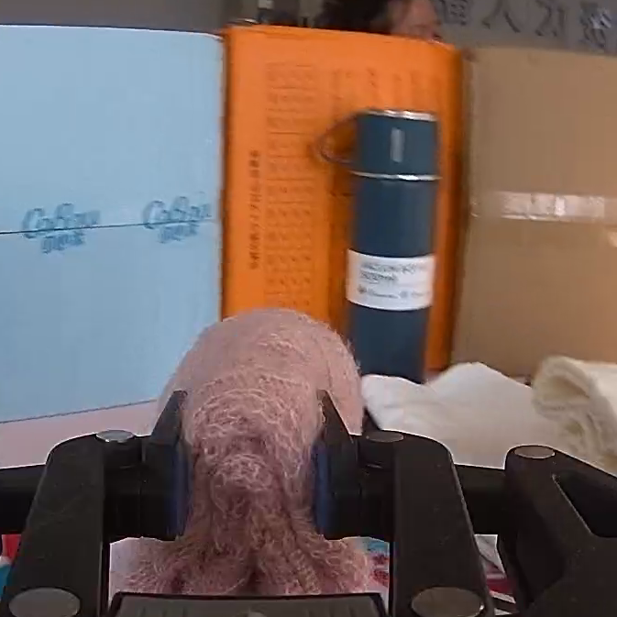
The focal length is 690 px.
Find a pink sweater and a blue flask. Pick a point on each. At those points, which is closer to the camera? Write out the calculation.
Pink sweater: pixel (257, 422), depth ≈ 11.3 cm
Blue flask: pixel (391, 237), depth ≈ 48.3 cm
Depths: 11.3 < 48.3
Answer: pink sweater
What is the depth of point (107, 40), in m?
0.452
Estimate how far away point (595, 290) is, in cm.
53.0
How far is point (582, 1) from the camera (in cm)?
457.5
